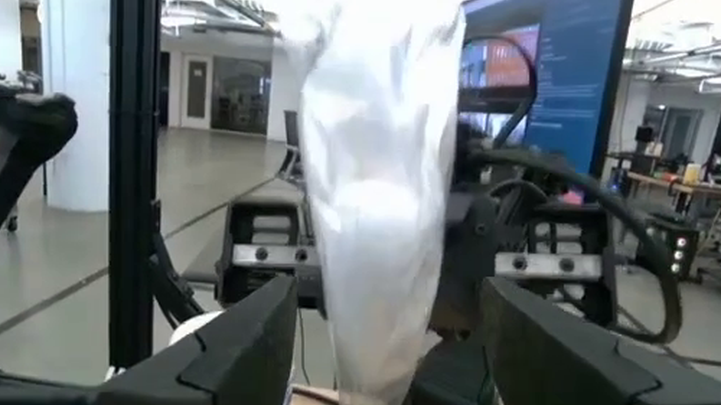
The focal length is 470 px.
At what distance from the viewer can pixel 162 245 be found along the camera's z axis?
0.48m

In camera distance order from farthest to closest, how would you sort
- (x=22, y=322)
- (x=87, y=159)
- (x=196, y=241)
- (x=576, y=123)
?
(x=87, y=159)
(x=196, y=241)
(x=22, y=322)
(x=576, y=123)

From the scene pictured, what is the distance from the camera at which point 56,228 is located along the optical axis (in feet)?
11.84

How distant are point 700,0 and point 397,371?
18.265ft

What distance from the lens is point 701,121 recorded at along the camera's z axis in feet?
15.49

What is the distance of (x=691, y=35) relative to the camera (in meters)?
4.54

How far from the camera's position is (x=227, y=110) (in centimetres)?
527.7

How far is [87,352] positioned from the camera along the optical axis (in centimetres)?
207.7

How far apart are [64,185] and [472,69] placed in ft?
12.78

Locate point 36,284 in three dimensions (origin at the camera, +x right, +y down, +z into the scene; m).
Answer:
(-1.906, 0.483, 2.655)

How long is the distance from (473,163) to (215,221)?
3786 millimetres

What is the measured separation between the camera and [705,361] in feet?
9.37

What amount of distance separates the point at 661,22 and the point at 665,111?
868 mm

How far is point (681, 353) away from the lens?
2.92 m

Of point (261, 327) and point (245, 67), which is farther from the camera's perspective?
point (245, 67)

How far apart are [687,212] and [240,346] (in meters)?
5.47

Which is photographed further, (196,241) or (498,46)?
(196,241)

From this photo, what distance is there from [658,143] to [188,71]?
5009mm

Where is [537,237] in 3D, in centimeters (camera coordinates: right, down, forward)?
(8.4, 1.7, 22.6)

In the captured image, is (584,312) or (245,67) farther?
(245,67)

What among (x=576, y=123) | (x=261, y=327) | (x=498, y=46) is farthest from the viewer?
(x=498, y=46)

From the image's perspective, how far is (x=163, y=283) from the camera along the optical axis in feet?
1.55

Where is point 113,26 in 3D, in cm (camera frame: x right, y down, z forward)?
(-23.1, -16.4, 43.0)
